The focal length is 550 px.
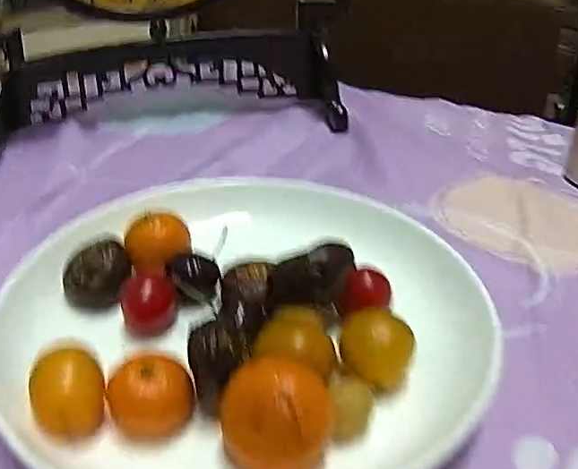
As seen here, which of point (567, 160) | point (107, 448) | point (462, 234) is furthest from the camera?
point (567, 160)

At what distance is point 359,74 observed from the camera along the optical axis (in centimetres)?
122.3

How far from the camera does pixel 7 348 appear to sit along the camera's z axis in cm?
24.1

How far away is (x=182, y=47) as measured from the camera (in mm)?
576

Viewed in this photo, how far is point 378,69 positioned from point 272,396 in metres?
1.122

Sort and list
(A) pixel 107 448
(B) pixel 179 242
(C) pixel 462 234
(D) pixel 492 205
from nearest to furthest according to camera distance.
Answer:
(A) pixel 107 448 < (B) pixel 179 242 < (C) pixel 462 234 < (D) pixel 492 205

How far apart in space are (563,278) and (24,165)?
19.74 inches

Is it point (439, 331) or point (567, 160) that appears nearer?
point (439, 331)

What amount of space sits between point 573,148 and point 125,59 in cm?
47.3

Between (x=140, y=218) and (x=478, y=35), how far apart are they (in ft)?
3.424

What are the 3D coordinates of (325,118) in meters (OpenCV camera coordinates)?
(0.039, -0.132, 0.611)

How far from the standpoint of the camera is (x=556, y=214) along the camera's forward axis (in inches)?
17.11

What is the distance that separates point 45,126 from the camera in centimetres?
58.7

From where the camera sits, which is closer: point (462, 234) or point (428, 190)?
point (462, 234)

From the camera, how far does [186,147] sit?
1.750 feet

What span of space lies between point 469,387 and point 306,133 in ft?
1.299

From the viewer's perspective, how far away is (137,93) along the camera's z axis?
1.965 ft

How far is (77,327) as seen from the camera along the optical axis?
0.282m

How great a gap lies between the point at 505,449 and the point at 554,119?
1117 mm

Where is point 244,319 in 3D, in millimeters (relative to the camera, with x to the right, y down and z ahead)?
(-21, 40, 255)

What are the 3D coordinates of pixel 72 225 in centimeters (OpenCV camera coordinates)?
(-13.2, -1.0, 32.2)

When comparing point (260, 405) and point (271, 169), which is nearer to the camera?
point (260, 405)

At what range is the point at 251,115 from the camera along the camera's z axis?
0.629m
